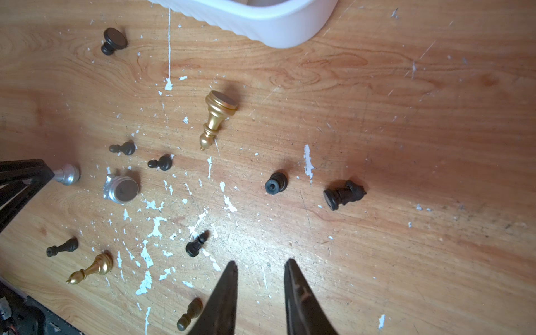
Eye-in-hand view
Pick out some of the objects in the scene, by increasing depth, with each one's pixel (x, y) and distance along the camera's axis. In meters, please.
1. white plastic container: [280, 24]; 0.121 m
2. black chess piece: [277, 182]; 0.155 m
3. black chess piece: [352, 192]; 0.155 m
4. gold chess piece: [221, 106]; 0.169 m
5. black chess piece: [192, 248]; 0.199 m
6. black chess piece: [194, 308]; 0.206 m
7. black chess piece: [164, 163]; 0.213 m
8. black chess piece: [114, 40]; 0.218 m
9. black chess piece: [128, 148]; 0.229 m
10. gold chess piece: [102, 263]; 0.245 m
11. black chess piece: [72, 244]; 0.267 m

